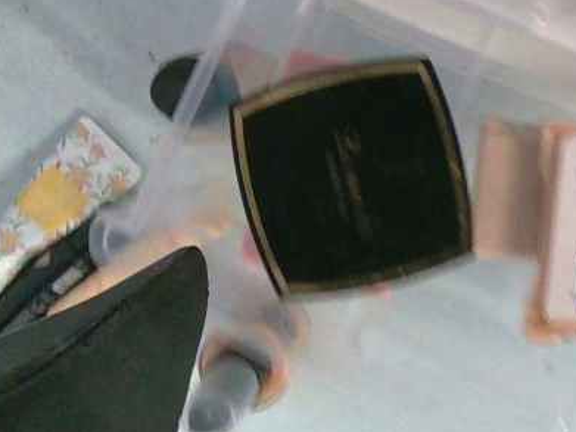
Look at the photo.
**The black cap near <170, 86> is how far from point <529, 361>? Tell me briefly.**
Close to 20.3cm.

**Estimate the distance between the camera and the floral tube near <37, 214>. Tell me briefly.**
It's about 30.4cm away.

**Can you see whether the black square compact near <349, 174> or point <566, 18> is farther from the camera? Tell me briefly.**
point <566, 18>

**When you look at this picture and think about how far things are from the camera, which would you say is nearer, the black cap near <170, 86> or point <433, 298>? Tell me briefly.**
The black cap near <170, 86> is closer to the camera.

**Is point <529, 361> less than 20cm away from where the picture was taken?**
no

